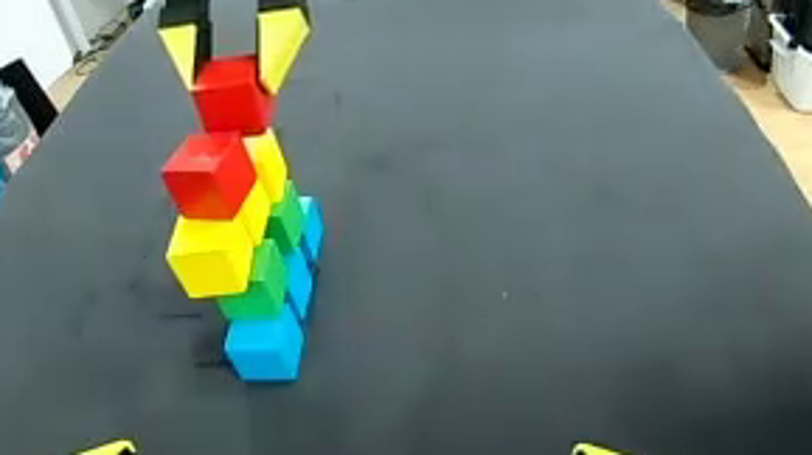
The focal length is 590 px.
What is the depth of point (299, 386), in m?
0.306
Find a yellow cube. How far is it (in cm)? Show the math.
Pixel: (206, 251)
Edges: (213, 219), (243, 291)
Apparent span = √((243 − 213)² + (291 − 219)²) = 78 px
Physical span ≈ 3.7 cm
Depth = focal length × physical span ÷ apparent span = 590 × 3.7 ÷ 78 = 28.0 cm
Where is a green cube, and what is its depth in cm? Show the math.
Pixel: (262, 301)
Edges: (240, 320), (282, 260)
Apparent span = √((282 − 240)² + (320 − 260)²) = 73 px
Physical span ≈ 3.7 cm
Depth = focal length × physical span ÷ apparent span = 590 × 3.7 ÷ 73 = 29.9 cm
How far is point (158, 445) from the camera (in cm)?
29.4
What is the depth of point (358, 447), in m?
0.273
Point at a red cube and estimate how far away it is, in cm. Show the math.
Pixel: (206, 175)
Edges: (210, 136), (210, 217)
Apparent span = 217 − 136 = 81 px
Physical span ≈ 3.8 cm
Depth = focal length × physical span ÷ apparent span = 590 × 3.8 ÷ 81 = 27.7 cm
